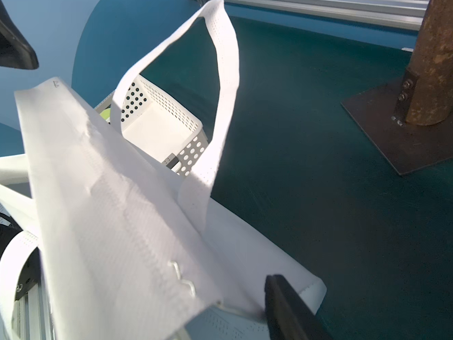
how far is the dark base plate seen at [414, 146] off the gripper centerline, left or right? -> Estimate: 27.6 cm right.
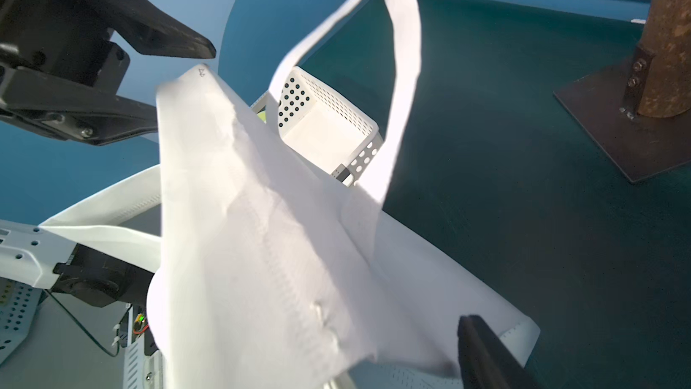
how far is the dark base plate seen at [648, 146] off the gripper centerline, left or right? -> Estimate: 27.5 cm right.
